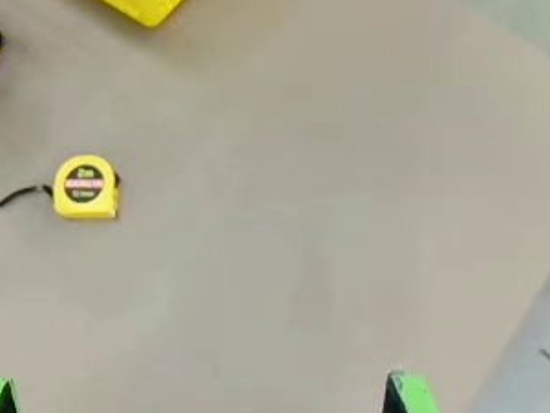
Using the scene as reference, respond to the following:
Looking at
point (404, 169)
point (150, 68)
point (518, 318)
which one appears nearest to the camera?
point (518, 318)

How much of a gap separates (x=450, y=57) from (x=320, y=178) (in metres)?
0.188

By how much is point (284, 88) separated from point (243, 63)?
0.050 meters

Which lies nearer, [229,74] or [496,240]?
[496,240]

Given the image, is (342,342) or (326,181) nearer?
(342,342)

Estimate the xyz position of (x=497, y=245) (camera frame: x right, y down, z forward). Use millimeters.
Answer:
(205, 36, 585)

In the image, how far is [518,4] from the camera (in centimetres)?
175.7

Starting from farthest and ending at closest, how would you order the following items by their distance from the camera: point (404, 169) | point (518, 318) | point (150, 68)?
1. point (150, 68)
2. point (404, 169)
3. point (518, 318)

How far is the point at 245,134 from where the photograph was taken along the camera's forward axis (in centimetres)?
62.8

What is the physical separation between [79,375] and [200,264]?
0.486ft

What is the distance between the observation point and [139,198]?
2.006 feet

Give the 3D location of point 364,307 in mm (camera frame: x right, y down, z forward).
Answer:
(79, 88, 573)

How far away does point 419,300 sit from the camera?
57.3cm

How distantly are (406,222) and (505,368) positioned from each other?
1.005 meters

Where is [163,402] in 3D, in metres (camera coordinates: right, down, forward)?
(-0.094, 0.171, 0.552)

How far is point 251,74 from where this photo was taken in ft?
2.125

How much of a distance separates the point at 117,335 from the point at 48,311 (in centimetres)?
7.1

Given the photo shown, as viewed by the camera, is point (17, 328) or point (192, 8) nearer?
point (17, 328)

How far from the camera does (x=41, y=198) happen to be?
2.018 ft

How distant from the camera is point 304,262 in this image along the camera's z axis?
0.587 m

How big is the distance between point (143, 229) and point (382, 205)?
0.220 m

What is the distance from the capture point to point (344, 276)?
58.2 centimetres

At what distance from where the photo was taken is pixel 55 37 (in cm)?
67.3
